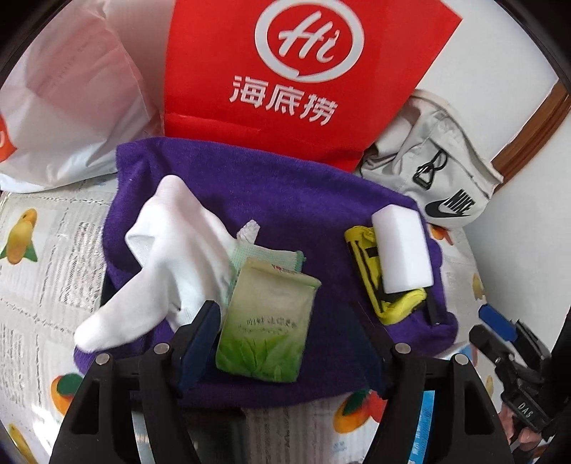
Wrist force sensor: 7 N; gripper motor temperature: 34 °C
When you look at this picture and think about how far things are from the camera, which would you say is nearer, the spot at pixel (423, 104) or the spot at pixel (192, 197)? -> The spot at pixel (192, 197) is closer.
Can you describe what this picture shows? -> A dark gripper reaches over a purple fabric container holding a green packet, crumpled white plastic, a white object and something yellow and black, with a red and white package behind it.
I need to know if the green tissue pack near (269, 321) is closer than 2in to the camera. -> no
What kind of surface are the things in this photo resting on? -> A white cloth with a fruit print
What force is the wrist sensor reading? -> 7 N
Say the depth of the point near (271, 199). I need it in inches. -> Maybe 8.5in.
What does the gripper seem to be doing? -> It seems to be picking an item out of, or placing one into, the purple container.
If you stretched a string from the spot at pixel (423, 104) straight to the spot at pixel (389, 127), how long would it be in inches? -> Straight line: 2.4in.
